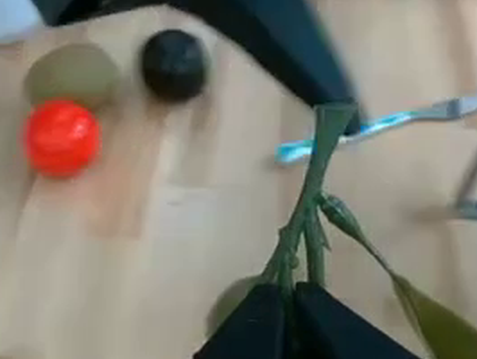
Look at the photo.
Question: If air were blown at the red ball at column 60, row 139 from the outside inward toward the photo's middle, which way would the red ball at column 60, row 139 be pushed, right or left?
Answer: right

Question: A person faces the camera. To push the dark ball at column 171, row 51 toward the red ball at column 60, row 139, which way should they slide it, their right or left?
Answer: right

